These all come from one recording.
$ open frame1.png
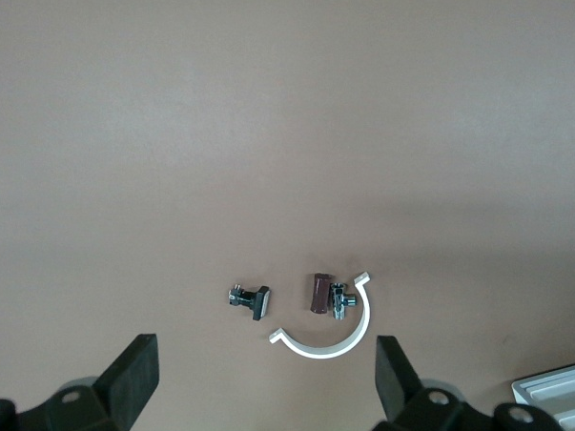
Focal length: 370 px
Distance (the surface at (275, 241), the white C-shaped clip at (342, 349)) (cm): 21.4
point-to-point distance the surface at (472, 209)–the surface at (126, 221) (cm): 57.2
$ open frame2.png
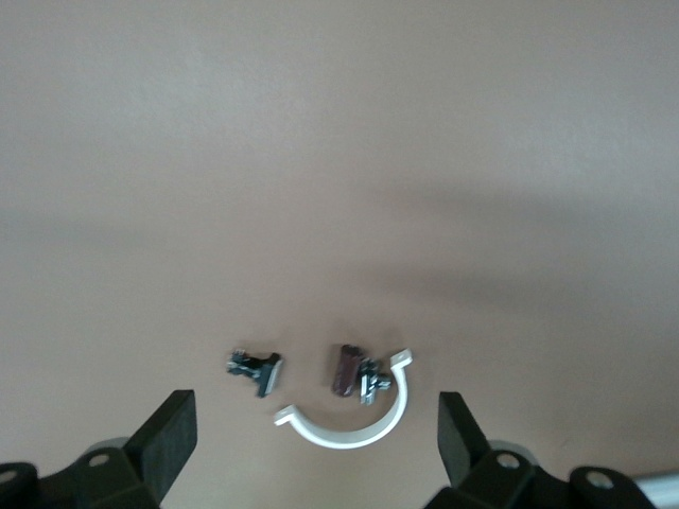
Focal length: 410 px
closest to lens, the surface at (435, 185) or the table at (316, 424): surface at (435, 185)
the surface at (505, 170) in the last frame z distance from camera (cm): 47.4
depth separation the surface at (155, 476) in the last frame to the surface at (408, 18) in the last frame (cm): 31.2
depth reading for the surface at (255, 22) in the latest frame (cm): 43.5
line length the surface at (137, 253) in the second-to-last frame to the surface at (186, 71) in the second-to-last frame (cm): 30.9
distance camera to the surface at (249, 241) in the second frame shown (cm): 49.9
